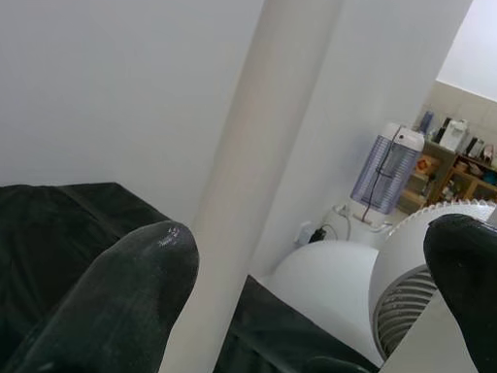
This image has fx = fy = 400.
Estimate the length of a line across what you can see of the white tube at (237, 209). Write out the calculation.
True size ~ 3.3 cm
Endpoints: (202, 198), (265, 219)
Apparent size = sqrt((265 - 202)**2 + (219 - 198)**2) = 66 px
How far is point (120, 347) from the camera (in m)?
0.061
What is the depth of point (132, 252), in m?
0.075
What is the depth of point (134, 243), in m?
0.078
